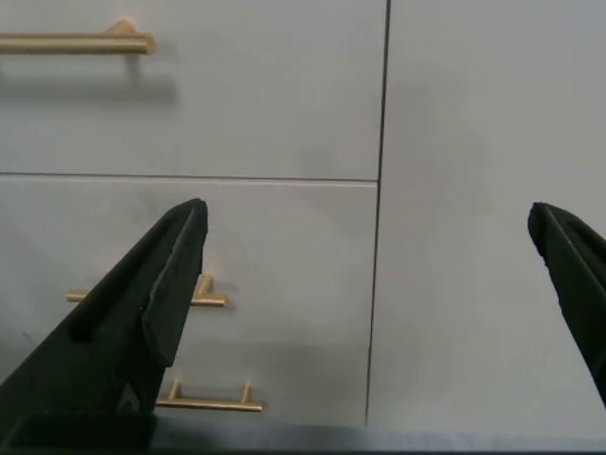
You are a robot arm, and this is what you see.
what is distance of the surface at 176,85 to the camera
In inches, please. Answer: 10.2
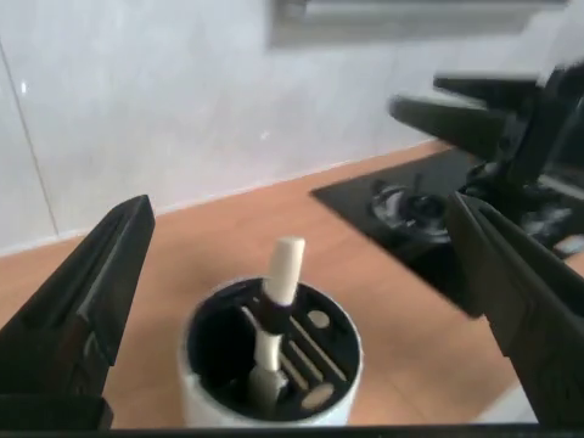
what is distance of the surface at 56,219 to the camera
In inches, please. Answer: 25.7
